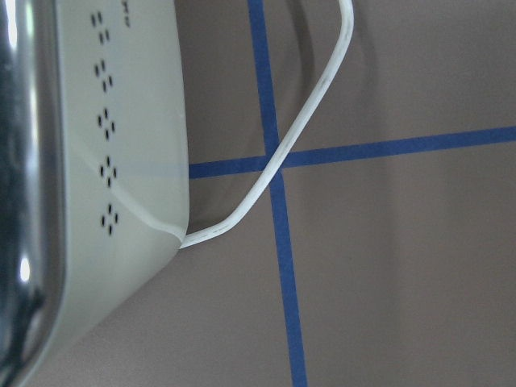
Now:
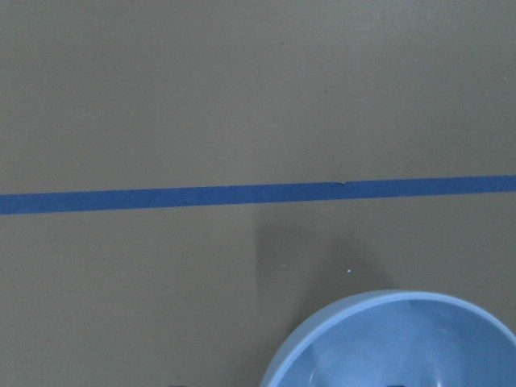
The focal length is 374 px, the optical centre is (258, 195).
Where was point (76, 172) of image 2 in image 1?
[460, 118]
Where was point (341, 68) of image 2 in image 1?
out of view
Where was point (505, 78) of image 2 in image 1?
out of view
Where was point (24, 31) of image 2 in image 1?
[416, 16]
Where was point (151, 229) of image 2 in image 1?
out of view
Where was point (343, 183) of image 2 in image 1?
out of view
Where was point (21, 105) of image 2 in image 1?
[418, 72]
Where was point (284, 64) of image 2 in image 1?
out of view
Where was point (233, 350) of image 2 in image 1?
out of view
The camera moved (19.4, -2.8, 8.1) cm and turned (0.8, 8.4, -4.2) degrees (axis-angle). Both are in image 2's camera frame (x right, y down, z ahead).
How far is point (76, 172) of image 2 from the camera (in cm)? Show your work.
Match in image 1: (460, 118)
Lens distortion: small
With the camera's turn undone = (460, 118) rotated by (-0.8, -8.4, 4.2) degrees = (398, 140)
Parallax in x = 398 - 76 = 322 px
Pixels from centre = 398 - 258 = 140 px
Depth = (focal length * move right - pixels from centre * move ahead) / parallax = (374 * 19.4 - 140 * 8.1) / 322 = (7255.6 - 1134) / 322 = 6121.6 / 322 = 19.0 cm
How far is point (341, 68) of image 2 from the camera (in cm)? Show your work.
Match in image 1: out of view, so can't triangulate
Depth by eye ≈ 21.0 cm
